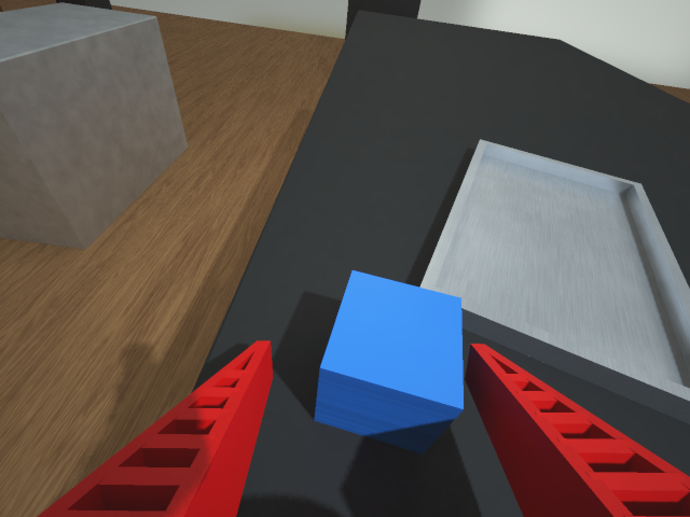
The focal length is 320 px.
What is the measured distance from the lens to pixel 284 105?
2.169 metres

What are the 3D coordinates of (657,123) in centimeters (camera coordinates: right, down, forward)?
(43.6, -18.9, 45.1)

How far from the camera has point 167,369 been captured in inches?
31.76

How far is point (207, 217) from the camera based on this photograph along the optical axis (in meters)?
1.248

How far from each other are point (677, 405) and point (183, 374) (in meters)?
0.889

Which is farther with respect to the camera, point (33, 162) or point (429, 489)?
point (33, 162)

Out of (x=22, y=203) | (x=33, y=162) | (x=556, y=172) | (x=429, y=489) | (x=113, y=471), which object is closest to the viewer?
(x=113, y=471)

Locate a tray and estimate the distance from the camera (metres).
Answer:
[568, 275], 0.194 metres

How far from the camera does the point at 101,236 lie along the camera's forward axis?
111.4 centimetres

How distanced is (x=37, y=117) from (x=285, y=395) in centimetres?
113.4

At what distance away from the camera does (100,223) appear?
3.634 ft

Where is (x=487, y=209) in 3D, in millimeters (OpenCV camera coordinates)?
(105, -36, 237)

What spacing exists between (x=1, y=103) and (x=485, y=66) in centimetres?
107.1

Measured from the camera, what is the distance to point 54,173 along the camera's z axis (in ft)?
2.987

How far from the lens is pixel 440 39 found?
75.0 centimetres

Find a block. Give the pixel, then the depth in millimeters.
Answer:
(392, 363), 97 millimeters

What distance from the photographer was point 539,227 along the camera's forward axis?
227 millimetres

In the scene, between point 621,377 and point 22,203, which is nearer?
point 621,377

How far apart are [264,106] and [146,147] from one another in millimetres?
1033
